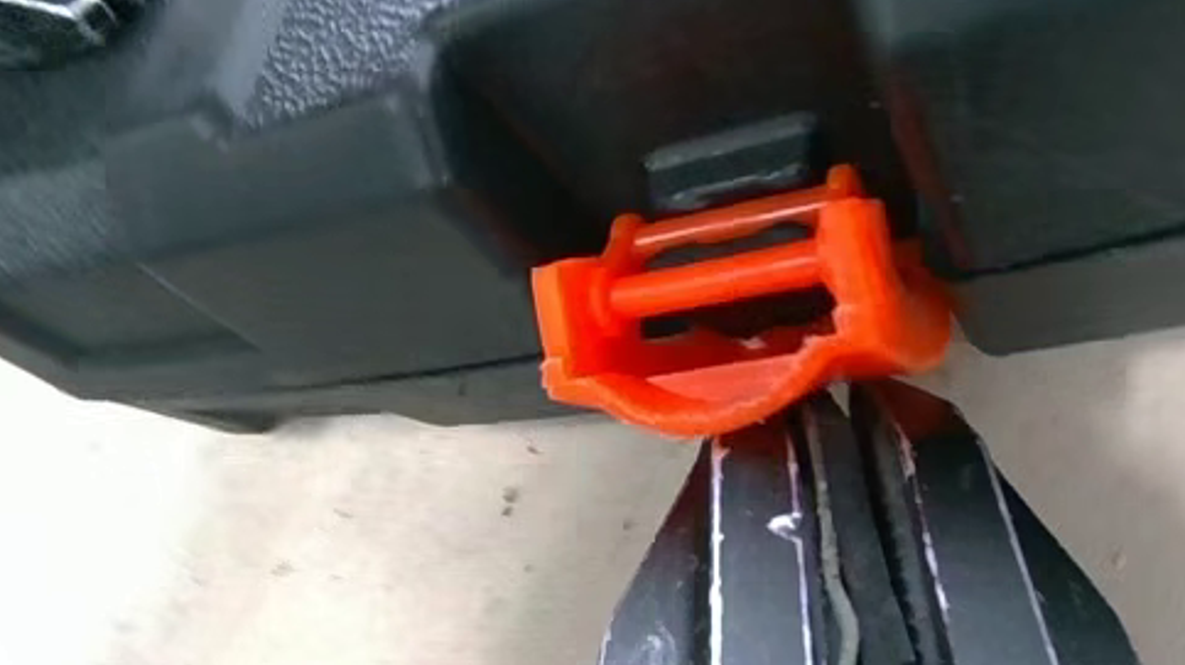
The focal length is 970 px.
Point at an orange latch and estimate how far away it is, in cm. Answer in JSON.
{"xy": [702, 381], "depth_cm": 7.6}
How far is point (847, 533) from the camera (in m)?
0.071
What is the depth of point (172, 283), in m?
0.093
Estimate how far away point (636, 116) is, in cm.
8.1
